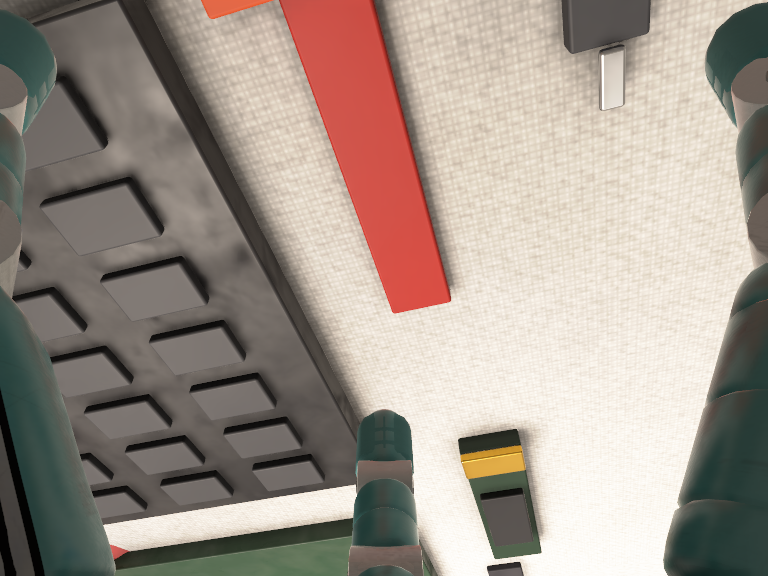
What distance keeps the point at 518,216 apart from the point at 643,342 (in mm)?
157

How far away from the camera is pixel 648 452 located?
505 mm

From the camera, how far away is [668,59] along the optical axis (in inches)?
10.78

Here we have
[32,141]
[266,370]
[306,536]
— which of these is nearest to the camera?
[32,141]

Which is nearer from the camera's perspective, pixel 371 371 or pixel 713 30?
pixel 713 30

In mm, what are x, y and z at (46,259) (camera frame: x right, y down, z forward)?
(-193, -16, 318)

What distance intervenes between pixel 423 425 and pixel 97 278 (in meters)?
0.277

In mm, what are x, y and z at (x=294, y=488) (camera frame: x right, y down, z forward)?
(-79, 176, 489)

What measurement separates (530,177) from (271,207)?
150 millimetres

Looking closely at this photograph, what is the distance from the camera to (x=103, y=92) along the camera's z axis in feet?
0.838

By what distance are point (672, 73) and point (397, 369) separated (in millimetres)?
260

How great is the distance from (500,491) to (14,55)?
1.654ft

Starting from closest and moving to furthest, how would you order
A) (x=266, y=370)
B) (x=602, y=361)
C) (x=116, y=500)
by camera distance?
(x=266, y=370) < (x=602, y=361) < (x=116, y=500)

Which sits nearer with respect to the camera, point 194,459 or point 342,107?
point 342,107

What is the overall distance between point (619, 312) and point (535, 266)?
0.079m

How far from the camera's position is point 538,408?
45.9 cm

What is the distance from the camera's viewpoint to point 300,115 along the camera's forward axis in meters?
0.289

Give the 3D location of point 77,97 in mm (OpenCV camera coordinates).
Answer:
(-140, -87, 253)

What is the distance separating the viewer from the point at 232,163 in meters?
0.307

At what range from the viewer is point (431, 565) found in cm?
64.4

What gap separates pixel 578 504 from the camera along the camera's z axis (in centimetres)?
56.6

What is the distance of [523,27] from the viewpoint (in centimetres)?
26.3

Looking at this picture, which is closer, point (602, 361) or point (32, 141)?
point (32, 141)
